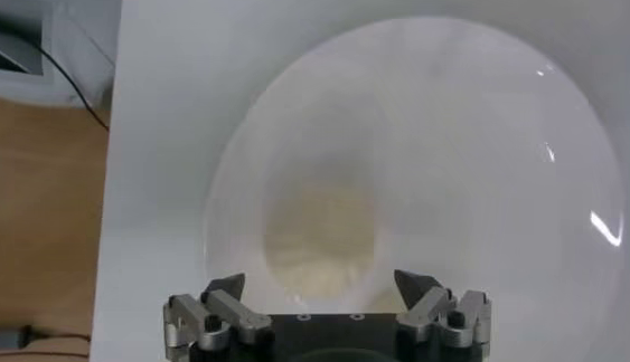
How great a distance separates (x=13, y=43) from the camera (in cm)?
69.6

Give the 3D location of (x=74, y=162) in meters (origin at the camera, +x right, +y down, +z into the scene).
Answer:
(-0.624, -0.048, 0.934)

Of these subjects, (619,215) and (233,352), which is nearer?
(233,352)

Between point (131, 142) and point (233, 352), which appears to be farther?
point (131, 142)

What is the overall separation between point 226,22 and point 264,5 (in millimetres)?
29

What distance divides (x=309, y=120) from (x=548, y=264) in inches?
8.76

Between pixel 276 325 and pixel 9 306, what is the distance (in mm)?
1153

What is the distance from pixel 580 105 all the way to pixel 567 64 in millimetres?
47

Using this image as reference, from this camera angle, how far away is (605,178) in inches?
11.07

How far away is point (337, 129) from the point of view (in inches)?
10.38

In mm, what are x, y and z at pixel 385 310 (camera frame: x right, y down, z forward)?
(55, 101, 286)

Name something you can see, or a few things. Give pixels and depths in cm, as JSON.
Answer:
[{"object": "baozi", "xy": [319, 235], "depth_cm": 27.1}, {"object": "plate", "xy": [481, 151], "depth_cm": 28.4}]

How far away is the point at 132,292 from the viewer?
26.0 cm

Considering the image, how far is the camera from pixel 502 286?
29.6 centimetres

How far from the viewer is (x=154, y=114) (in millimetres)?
254

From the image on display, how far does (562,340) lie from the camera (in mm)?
298

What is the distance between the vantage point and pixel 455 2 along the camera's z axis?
0.921 ft
